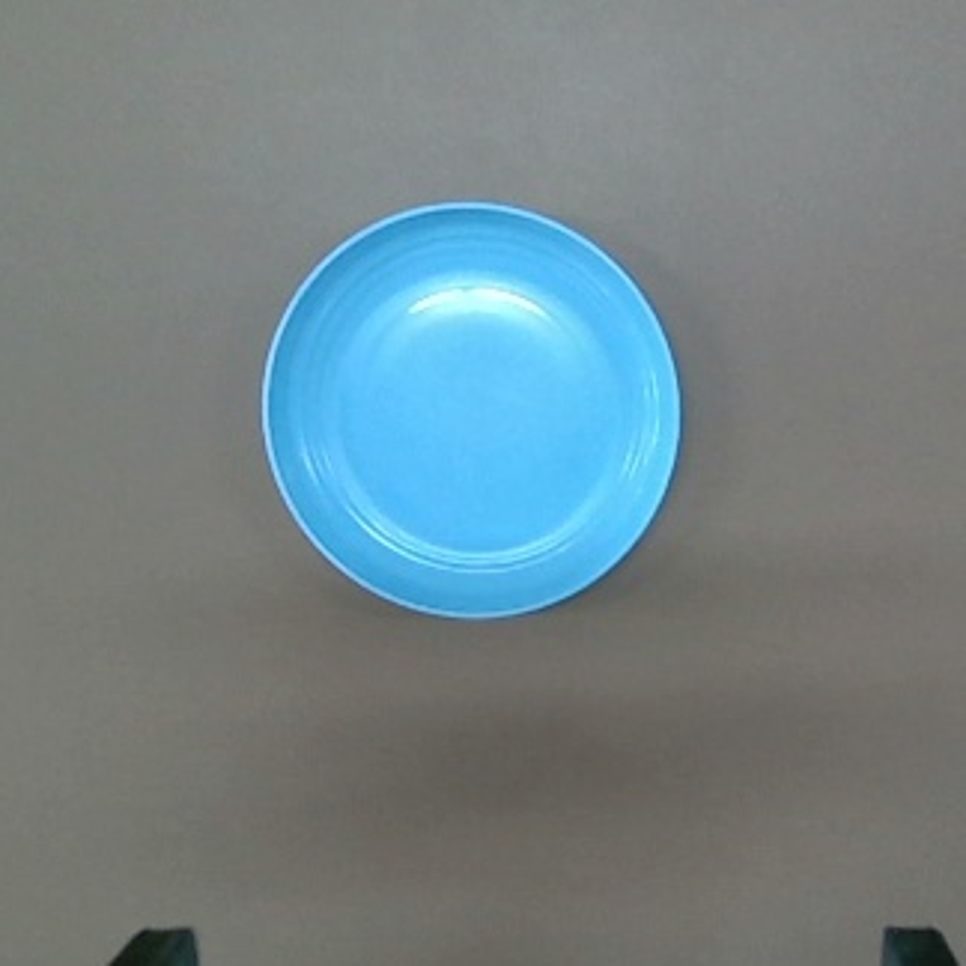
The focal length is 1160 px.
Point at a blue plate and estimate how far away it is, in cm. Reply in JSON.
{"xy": [472, 392], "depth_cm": 56.7}
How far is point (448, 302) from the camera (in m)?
0.559
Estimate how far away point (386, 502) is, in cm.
57.3
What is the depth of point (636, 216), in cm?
55.9
